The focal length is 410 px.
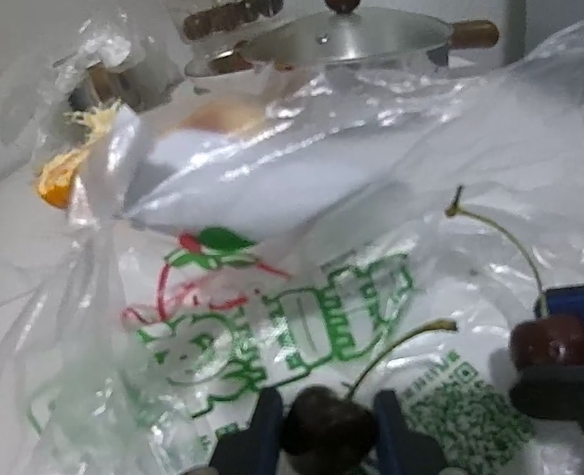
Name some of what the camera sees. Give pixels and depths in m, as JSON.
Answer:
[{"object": "dark cherry", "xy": [328, 432], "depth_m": 0.100}, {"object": "pot lid", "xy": [347, 36], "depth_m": 0.291}, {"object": "printed plastic bag", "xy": [274, 324], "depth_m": 0.169}]

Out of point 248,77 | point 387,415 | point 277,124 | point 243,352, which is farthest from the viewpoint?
point 248,77

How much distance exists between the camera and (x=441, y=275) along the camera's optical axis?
0.548ft

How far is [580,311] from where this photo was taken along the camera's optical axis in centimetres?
10.7

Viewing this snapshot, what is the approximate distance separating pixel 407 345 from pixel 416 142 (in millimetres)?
80

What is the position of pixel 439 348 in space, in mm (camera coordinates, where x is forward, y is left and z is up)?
(151, -59, -44)

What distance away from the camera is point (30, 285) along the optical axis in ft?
0.811

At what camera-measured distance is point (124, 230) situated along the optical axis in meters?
0.115

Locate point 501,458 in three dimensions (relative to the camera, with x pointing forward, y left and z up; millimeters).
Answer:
(113, -73, -75)

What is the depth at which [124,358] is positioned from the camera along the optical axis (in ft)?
0.418

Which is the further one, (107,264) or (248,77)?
(248,77)

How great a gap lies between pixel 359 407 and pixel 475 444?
54 millimetres

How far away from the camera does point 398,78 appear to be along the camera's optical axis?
0.104m

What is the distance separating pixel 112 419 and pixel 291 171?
0.105m

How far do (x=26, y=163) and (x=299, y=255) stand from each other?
0.494m

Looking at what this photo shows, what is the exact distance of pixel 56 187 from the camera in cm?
25.5

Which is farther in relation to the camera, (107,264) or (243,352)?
(243,352)

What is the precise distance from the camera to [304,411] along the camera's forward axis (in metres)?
0.106
